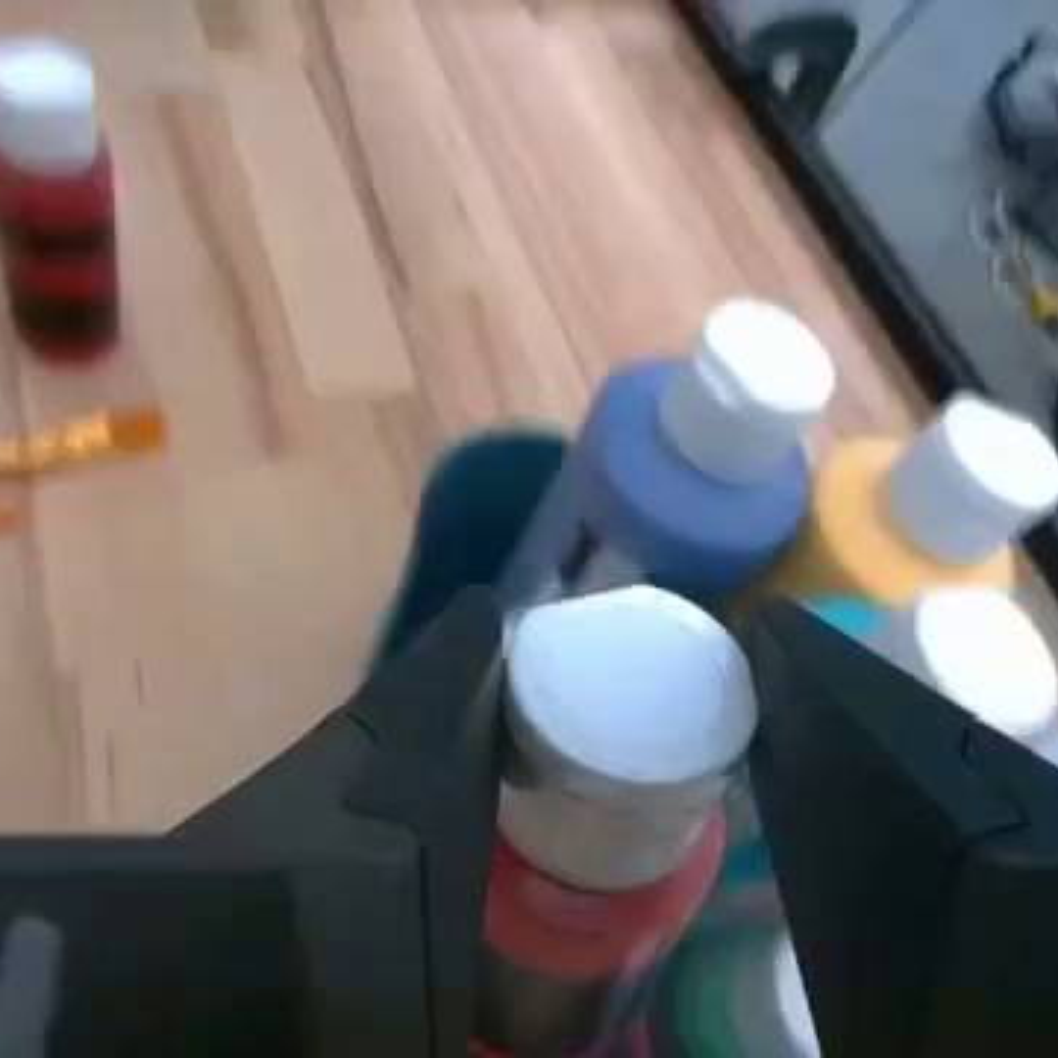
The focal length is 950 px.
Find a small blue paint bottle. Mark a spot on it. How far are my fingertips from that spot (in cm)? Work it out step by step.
Where the fingertips would meet: at (646, 696), depth ≈ 10.9 cm
Small blue paint bottle: at (674, 504), depth ≈ 18.1 cm
Ahead = object depth - fingertip depth = 18.1 - 10.9 = 7.2 cm
Right of the fingertips ≈ 1.2 cm
Down from the fingertips ≈ -2.4 cm
Distance = √(ahead² + right² + down²) = √(7.2² + 1.2² + (-2.4)²) = 7.7 cm
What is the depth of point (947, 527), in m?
0.185
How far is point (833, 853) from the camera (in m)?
0.079
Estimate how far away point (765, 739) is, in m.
0.094
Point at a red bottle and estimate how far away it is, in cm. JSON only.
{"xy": [42, 145], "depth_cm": 25.3}
